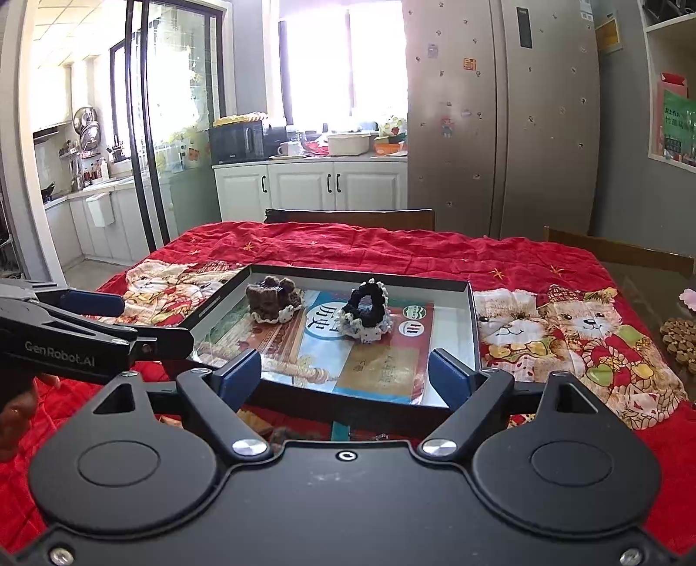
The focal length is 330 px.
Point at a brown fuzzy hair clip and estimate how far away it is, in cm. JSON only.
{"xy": [272, 301], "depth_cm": 38.4}
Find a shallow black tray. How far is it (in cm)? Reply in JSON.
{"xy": [348, 407], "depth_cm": 24.4}
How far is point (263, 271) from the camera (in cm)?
47.4
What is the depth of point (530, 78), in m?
1.03
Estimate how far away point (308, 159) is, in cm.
186.4
